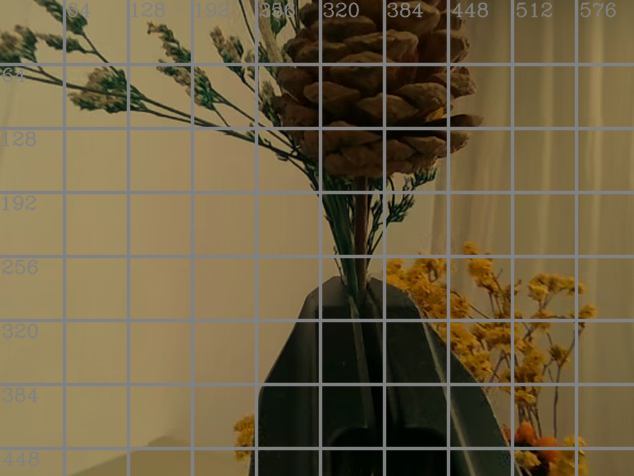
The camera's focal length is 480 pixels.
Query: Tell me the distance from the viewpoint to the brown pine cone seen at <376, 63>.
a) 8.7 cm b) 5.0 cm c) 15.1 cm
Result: a
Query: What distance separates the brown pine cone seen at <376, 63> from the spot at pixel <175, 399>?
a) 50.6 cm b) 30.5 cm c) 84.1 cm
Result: c
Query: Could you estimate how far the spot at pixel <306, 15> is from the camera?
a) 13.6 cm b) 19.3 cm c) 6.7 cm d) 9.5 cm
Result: d
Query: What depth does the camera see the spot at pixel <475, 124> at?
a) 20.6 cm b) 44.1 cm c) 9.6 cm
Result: c
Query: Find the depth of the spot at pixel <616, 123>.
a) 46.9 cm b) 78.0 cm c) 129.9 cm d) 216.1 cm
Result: c
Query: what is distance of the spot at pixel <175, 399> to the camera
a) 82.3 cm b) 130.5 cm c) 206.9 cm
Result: a
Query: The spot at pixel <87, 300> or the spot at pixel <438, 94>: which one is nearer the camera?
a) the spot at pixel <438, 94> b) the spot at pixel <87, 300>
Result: a
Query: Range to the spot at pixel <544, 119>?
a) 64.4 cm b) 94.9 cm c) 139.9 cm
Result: c
